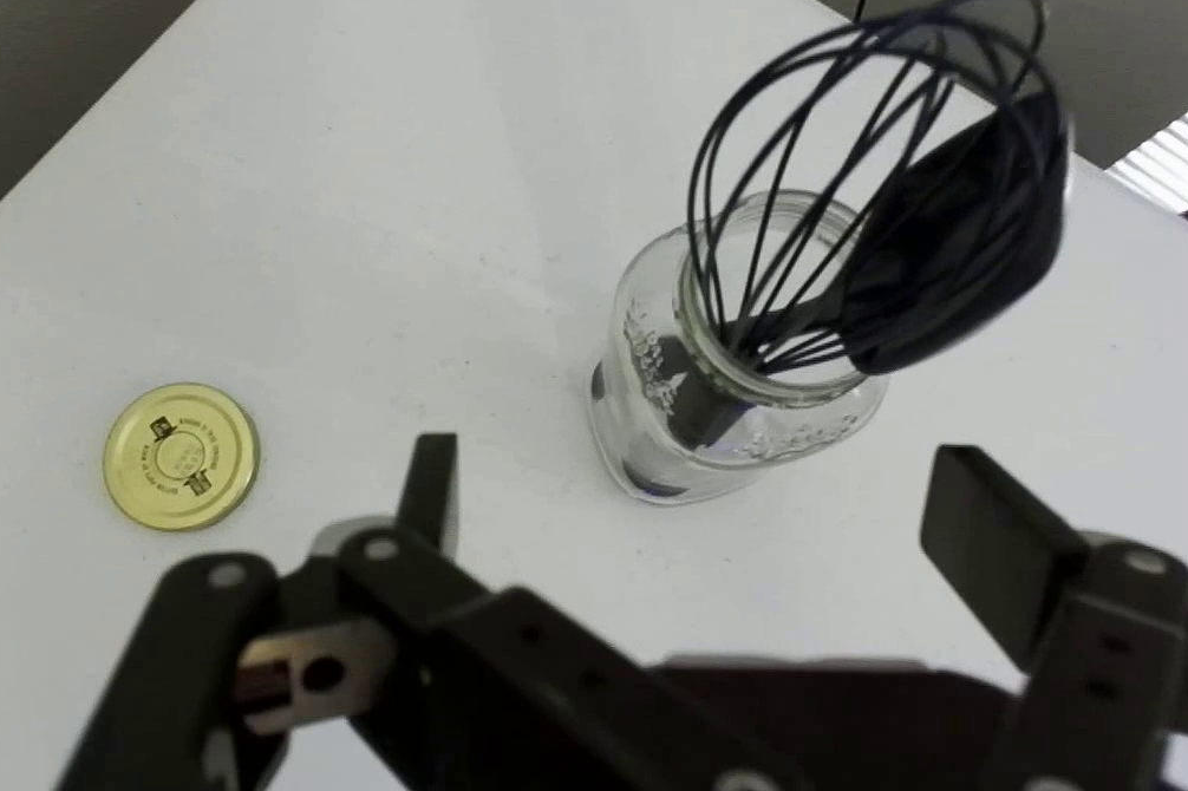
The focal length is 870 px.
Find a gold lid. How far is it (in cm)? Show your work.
Pixel: (182, 457)
Opposite edges: (102, 457), (259, 457)
Span in the image = 259 - 102 = 157 px
Actual span: about 6.6 cm
Distance = focal length * actual span / span in the image = 870 * 6.6 / 157 = 36.6 cm
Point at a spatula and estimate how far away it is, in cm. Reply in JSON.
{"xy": [946, 248], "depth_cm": 21.5}
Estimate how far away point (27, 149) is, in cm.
70.0
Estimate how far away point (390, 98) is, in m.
0.440
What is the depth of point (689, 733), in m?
0.074
